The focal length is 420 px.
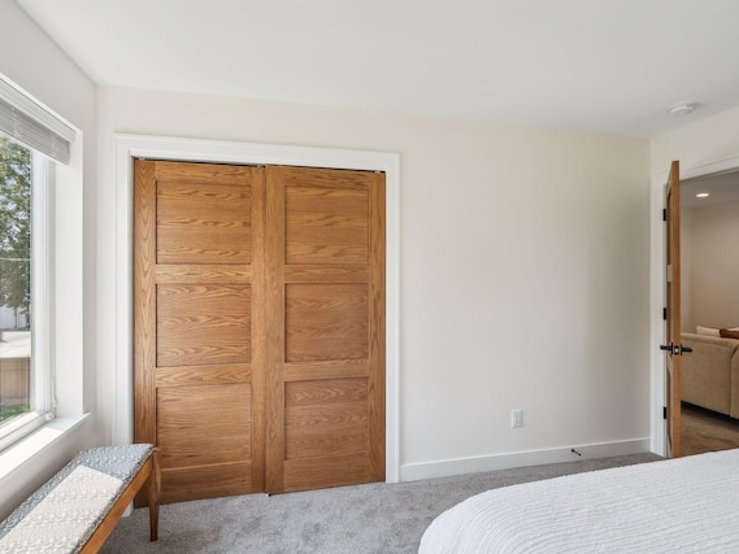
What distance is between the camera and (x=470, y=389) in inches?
111

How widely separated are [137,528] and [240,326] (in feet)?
3.75

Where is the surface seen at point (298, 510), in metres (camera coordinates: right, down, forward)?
(-0.40, 1.31, 2.37)

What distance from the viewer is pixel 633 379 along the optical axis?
311cm

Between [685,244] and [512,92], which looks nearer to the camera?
[512,92]

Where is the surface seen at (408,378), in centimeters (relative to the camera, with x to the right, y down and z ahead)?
(26, 66, 273)

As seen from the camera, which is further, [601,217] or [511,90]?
[601,217]

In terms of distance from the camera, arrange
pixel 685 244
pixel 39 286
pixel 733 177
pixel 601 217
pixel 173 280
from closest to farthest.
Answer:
pixel 39 286 < pixel 173 280 < pixel 601 217 < pixel 733 177 < pixel 685 244

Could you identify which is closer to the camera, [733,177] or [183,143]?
[183,143]

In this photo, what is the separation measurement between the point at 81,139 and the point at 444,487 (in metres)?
2.84

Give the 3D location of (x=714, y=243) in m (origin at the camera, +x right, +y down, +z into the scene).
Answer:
(5.13, -0.50, 6.09)

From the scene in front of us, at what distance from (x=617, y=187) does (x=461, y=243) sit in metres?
1.33

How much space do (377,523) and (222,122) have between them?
2.42m

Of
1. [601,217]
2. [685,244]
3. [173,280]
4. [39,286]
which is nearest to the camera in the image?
[39,286]

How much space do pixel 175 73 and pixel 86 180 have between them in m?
0.73

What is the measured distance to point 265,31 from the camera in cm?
186

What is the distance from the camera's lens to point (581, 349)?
9.89ft

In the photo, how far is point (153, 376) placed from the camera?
95.9 inches

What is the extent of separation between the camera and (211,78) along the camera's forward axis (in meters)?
2.29

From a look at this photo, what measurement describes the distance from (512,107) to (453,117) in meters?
0.37

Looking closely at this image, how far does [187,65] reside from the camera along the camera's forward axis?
2.16m

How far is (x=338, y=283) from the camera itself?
265 cm

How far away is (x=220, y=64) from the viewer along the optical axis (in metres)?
2.14
